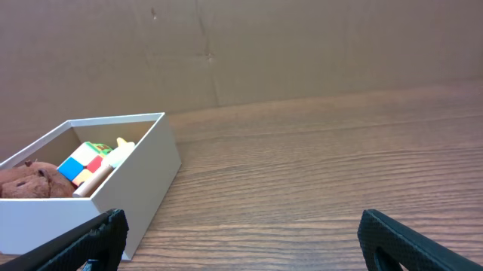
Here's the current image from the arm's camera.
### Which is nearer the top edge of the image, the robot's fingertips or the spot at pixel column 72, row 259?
The robot's fingertips are nearer the top of the image than the spot at pixel column 72, row 259.

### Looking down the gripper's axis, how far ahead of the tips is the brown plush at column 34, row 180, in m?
Roughly 0.170 m ahead of the tips.

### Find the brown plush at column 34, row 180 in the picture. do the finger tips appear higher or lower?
The finger tips are lower in the picture.

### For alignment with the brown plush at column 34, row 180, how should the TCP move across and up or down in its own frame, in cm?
Move 24.9 cm left and 10.1 cm down.

